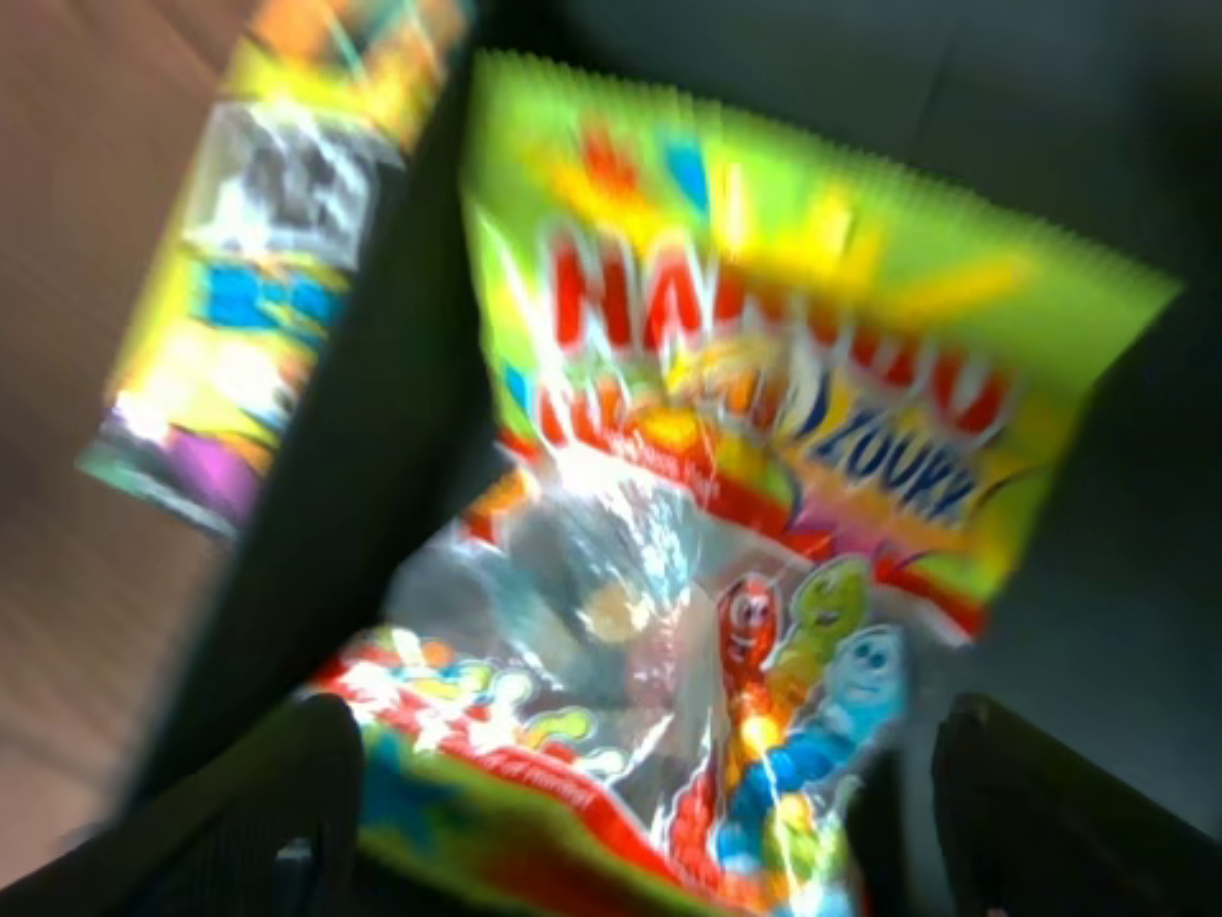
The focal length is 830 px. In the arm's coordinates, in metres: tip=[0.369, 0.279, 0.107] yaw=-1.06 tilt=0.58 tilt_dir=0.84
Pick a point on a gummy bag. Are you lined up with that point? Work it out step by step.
Gummy bag: at (800, 342)
Spot straight below the gripper: (709, 673)
Error right in the picture ≈ 0.019 m
Error up in the picture ≈ 0.064 m
Picture right, in the arm's axes = (cos(yaw), sin(yaw)) = (cos(-1.06), sin(-1.06)) = (0.489, -0.872)
Picture up, in the arm's axes = (-sin(yaw), cos(yaw)) = (0.872, 0.489)
Move = error right × picture right + error up × picture up = 0.019 × (0.489, -0.872) + 0.064 × (0.872, 0.489) = (0.065, 0.015) m
Target = tip + move = (0.369, 0.279) + (0.065, 0.015) = (0.434, 0.294) m
Distance to move = √(0.065² + 0.015²) = 0.067 m
Lined up (within 0.02 m)? 0.067 ≥ 0.02, so no
